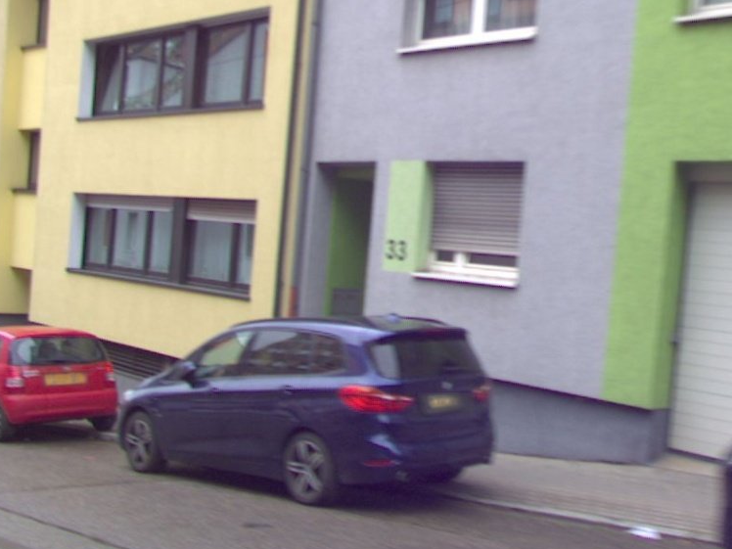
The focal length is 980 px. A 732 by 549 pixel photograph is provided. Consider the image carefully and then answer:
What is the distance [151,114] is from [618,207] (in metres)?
9.68

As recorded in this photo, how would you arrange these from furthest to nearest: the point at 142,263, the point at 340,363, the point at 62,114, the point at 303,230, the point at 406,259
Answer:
the point at 62,114 → the point at 142,263 → the point at 303,230 → the point at 406,259 → the point at 340,363

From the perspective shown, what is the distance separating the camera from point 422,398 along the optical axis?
8.27 meters

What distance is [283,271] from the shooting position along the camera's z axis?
45.8ft

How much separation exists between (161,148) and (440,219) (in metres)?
6.48

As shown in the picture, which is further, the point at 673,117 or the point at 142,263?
the point at 142,263

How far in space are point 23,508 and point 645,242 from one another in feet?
54.0

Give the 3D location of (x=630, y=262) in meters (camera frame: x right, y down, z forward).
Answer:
(2.70, -0.12, 9.66)

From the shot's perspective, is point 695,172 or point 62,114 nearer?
point 695,172

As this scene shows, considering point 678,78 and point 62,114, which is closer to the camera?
point 678,78

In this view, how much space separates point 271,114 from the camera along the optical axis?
47.3ft

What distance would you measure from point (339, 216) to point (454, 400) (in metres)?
5.89

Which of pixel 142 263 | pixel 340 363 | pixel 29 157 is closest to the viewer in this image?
pixel 340 363

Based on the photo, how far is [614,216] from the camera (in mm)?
9821

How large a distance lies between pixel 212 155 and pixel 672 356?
8.45m

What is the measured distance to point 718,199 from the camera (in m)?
9.32

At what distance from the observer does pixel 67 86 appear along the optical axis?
1960cm

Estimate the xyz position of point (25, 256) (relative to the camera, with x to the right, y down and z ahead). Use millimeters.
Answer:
(-7000, -339, 21693)

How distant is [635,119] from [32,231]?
49.7 ft

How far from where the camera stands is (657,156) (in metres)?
9.45

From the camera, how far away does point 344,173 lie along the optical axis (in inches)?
549

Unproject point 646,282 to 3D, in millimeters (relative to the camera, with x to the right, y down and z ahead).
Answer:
(2813, 76, 9506)

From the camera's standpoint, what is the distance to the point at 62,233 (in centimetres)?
1952
